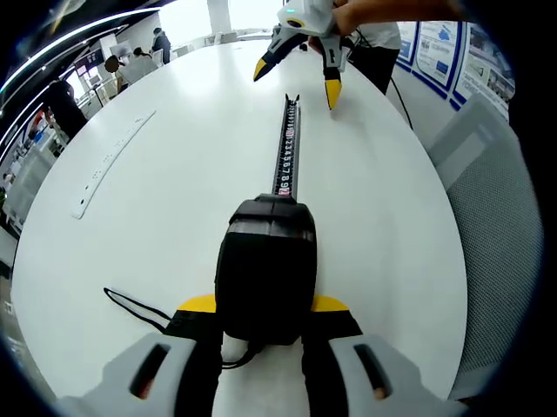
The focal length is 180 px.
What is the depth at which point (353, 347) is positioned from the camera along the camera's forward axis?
0.053 m

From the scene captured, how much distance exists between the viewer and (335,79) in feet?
0.694

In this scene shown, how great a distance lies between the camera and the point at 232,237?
69 mm

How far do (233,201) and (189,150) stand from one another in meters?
0.117

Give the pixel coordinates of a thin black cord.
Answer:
(151, 322)

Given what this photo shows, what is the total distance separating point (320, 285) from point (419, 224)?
0.141 metres

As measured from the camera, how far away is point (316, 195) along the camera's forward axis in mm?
184

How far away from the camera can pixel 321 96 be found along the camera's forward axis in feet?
1.029

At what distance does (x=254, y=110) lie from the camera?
27.8 centimetres

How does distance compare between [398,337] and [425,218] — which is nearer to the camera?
[398,337]

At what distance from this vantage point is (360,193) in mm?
185

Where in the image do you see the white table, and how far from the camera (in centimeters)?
(175, 217), 17.3 centimeters

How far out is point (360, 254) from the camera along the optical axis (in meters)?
0.150

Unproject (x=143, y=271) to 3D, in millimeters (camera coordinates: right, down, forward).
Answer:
(-125, 57, 143)

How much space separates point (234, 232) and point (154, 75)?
3.684 ft

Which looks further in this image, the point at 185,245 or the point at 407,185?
the point at 407,185

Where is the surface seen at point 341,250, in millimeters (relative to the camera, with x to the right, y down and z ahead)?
(63, 33, 153)

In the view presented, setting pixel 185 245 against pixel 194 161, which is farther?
pixel 194 161

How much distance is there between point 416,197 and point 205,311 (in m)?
0.252
